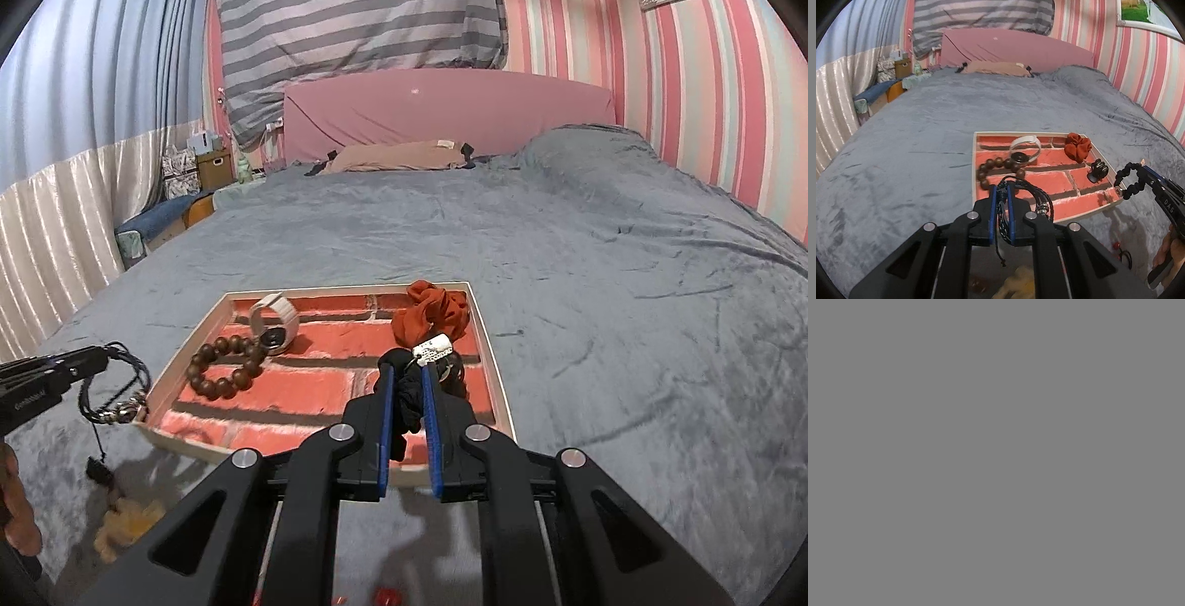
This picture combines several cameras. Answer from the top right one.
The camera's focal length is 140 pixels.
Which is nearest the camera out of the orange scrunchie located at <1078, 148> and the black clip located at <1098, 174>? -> The black clip.
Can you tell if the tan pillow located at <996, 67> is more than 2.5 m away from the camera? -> No.
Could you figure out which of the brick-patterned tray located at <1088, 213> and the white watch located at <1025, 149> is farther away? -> The white watch.
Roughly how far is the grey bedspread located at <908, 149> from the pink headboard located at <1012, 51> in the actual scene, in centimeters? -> 160.7 cm.
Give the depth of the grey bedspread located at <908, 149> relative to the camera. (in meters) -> 0.310 m.
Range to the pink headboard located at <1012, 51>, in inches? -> 53.4 in.
